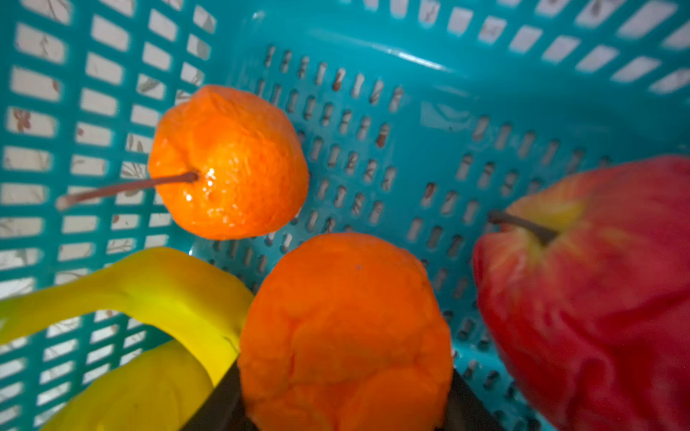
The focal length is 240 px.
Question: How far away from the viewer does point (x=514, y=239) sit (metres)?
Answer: 0.073 m

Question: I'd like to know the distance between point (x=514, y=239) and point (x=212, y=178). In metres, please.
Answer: 0.096 m

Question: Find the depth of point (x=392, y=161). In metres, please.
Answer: 0.107 m

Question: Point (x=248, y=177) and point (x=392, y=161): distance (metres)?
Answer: 0.061 m

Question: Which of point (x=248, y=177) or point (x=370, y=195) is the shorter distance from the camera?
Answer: point (x=248, y=177)

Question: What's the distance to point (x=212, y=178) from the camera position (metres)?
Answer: 0.077 m

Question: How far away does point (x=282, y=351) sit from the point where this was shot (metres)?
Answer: 0.061 m

